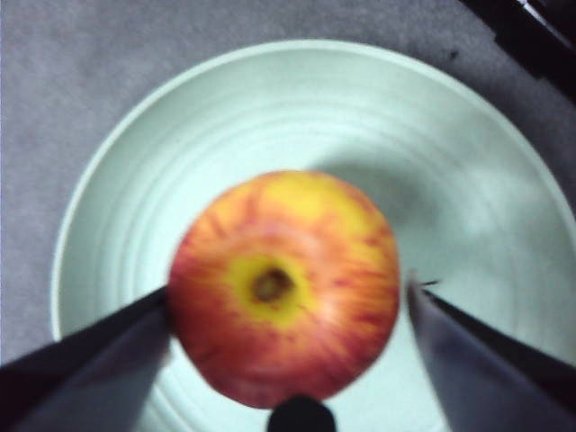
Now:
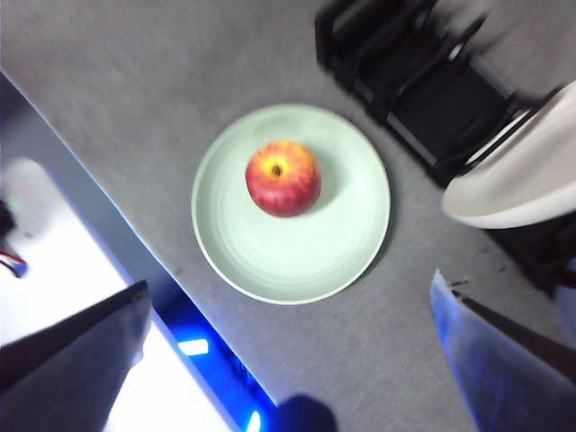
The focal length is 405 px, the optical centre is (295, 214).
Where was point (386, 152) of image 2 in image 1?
[555, 154]
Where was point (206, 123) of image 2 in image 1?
[95, 97]
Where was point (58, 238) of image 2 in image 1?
out of view
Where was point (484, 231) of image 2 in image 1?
out of view
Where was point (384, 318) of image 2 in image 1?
out of view
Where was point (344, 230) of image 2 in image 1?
hidden
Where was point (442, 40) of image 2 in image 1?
out of view
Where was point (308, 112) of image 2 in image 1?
[335, 57]
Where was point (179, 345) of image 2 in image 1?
out of view
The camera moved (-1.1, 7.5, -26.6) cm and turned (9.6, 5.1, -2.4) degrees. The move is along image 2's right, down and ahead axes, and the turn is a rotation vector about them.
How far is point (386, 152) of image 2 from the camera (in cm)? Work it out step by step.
Match in image 1: (555, 154)
Lens distortion: small
With the camera's turn undone = (555, 154) rotated by (-9.6, -5.1, 2.4) degrees = (506, 233)
Parallax in x = 506 − 386 = 120 px
Pixels from centre = 506 − 295 = 211 px
Depth = (focal length × move right − pixels from centre × move ahead) ÷ parallax = (405 × (-1.1) − 211 × (-26.6)) ÷ 120 = (-445.5 − (-5612.6)) ÷ 120 = 5167.1 ÷ 120 = 43.1 cm
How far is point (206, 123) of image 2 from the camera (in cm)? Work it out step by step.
Match in image 1: (95, 97)
Lens distortion: small
With the camera's turn undone = (95, 97) rotated by (-9.6, -5.1, 2.4) degrees = (60, 155)
Parallax in x = 60 − 206 = -146 px
Pixels from centre = 60 − 295 = -235 px
Depth = (focal length × move right − pixels from centre × move ahead) ÷ parallax = (405 × (-1.1) − (-235) × (-26.6)) ÷ (-146) = (-445.5 − 6251) ÷ (-146) = -6696.5 ÷ (-146) = 45.9 cm
